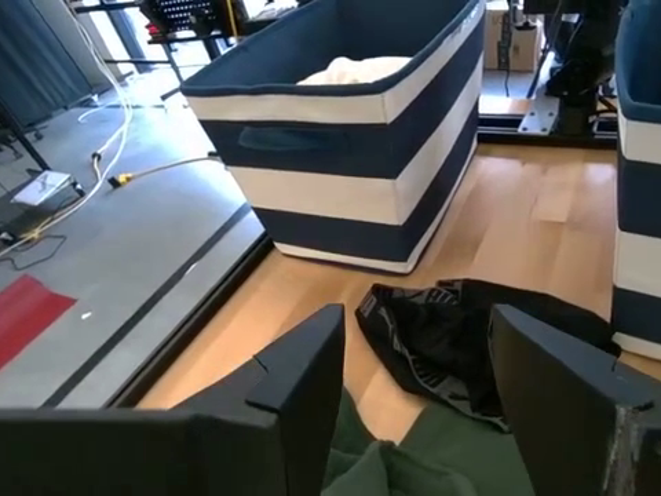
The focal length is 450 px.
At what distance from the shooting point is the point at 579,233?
1.823 ft

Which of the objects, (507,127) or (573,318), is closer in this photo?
(573,318)

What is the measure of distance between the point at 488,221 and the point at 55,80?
561.9 centimetres

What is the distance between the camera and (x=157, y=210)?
3.081m

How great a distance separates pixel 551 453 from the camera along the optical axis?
7.4 centimetres

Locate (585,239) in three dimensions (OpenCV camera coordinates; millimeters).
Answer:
(329, -12, 546)

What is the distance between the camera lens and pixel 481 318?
427 millimetres

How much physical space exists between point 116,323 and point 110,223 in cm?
103.5

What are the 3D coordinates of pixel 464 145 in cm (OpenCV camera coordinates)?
(20.4, -15.5, 66.2)

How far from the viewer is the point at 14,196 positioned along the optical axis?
3.475m

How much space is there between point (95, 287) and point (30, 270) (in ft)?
2.067

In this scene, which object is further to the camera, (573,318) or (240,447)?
(573,318)

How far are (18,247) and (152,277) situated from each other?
1309mm

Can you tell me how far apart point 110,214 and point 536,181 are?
3123 millimetres

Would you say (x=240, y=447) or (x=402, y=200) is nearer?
(x=240, y=447)

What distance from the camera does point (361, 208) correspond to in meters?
0.511

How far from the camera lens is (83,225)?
317.1 centimetres

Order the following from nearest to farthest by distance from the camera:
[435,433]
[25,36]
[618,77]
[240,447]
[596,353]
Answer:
1. [240,447]
2. [596,353]
3. [618,77]
4. [435,433]
5. [25,36]

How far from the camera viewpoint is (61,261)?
9.470ft

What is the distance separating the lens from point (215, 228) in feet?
9.006

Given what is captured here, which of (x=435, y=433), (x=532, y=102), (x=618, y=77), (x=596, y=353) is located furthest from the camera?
(x=532, y=102)

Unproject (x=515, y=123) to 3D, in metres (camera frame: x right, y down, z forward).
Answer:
(0.339, -0.228, 0.789)

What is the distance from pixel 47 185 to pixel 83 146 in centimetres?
92.6
